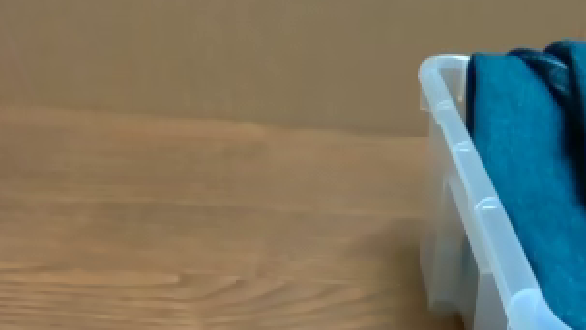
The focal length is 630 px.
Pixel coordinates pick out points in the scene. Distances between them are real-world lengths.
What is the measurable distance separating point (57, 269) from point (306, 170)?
0.22 meters

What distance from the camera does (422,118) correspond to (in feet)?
2.00

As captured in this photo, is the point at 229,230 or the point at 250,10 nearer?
the point at 229,230

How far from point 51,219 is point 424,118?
13.50 inches

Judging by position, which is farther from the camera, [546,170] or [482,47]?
[482,47]

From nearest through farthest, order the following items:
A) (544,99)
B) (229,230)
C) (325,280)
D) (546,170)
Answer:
(546,170)
(544,99)
(325,280)
(229,230)

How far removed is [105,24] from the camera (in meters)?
0.59

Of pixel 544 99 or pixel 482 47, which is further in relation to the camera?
pixel 482 47

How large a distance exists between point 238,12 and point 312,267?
26.9 cm

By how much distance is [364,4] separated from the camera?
0.57m

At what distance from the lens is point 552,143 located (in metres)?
0.31

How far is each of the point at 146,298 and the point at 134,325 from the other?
0.03m

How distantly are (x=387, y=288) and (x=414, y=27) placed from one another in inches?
10.84

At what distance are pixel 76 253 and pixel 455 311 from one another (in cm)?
24.3

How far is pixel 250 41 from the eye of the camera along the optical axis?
0.59 m

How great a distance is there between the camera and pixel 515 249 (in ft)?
0.65

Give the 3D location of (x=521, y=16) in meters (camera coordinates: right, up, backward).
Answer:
(0.207, 0.135, -0.559)

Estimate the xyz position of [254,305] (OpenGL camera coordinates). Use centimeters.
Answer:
(-2.2, -8.4, -37.5)

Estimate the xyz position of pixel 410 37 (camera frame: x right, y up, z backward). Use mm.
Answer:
(109, 116, -576)

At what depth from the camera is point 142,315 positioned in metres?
0.36

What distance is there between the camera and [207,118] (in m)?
0.63

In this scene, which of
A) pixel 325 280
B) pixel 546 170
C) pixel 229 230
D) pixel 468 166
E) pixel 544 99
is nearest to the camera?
pixel 468 166

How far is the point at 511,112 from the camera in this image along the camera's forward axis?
32.0 centimetres
